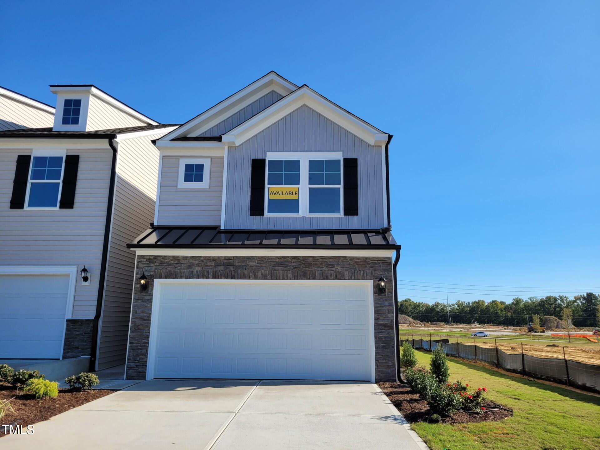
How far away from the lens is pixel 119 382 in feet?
29.4

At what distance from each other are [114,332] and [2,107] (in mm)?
8489

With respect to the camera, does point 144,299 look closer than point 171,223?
Yes

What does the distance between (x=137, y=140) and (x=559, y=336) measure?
50.9 meters

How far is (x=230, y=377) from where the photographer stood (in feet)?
30.4

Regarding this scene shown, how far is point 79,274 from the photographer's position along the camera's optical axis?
35.4 feet

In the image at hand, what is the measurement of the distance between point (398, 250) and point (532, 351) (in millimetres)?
16986

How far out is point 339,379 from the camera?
9.17 meters

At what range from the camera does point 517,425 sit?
601 cm

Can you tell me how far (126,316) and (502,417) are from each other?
1007 cm

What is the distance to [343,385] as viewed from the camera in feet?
28.4

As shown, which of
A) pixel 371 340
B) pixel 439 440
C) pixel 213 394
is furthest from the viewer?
pixel 371 340

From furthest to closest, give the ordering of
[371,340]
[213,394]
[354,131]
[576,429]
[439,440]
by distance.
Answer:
[354,131] → [371,340] → [213,394] → [576,429] → [439,440]

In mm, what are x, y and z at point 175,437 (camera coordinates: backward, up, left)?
(-5230, -2684, 1580)

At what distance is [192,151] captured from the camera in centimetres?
1166

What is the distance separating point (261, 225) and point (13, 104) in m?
10.2

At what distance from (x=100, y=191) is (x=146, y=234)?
2182mm

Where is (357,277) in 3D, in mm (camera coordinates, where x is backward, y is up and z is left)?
(-9422, -1194, -1308)

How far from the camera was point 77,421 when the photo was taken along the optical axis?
593cm

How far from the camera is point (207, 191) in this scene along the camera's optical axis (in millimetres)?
11430

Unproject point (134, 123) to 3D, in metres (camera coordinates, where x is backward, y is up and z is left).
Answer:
(-15.13, 3.73, 6.06)

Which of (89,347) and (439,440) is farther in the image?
(89,347)

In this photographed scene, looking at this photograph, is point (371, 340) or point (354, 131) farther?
point (354, 131)
